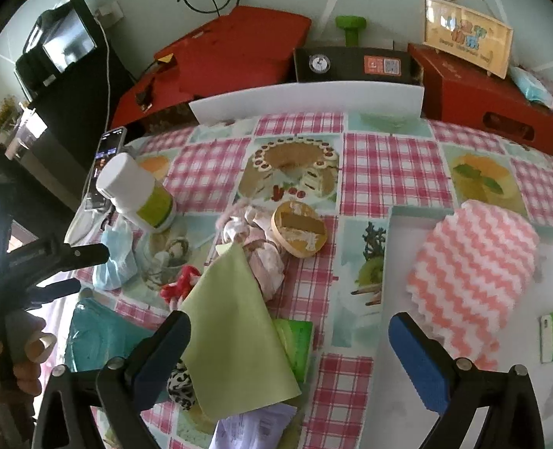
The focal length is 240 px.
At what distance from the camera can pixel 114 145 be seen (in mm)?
352

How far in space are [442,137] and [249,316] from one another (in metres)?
0.31

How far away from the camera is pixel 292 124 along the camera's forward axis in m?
0.31

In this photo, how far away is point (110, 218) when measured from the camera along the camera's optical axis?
0.32 metres

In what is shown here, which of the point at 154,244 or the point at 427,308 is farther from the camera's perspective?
the point at 154,244

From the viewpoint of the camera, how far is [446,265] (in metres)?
0.15

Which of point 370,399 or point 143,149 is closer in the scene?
point 370,399

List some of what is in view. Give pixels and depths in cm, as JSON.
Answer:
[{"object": "round wooden lid", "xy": [299, 229], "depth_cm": 19.2}, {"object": "lilac packet", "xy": [249, 438], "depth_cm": 11.6}, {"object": "white board", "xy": [307, 100], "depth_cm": 33.7}, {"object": "pink-and-white zigzag cloth", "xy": [473, 276], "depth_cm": 13.3}, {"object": "white tray", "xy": [396, 415], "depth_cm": 11.5}, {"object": "green cloth", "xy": [241, 334], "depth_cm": 15.3}]

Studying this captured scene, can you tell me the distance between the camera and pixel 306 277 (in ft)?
0.65

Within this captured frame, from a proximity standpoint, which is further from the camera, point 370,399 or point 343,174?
point 343,174

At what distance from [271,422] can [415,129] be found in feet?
1.15

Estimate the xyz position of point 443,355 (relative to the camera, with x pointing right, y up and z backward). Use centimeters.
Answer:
(6.1, -4.7, -6.0)

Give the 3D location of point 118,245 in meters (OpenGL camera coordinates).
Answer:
(-0.203, -0.023, -0.256)

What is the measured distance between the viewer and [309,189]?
0.24m

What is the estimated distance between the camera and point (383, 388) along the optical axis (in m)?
0.13

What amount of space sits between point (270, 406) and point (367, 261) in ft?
0.46

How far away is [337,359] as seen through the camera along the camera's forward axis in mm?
154

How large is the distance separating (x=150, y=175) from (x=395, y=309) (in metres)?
0.27
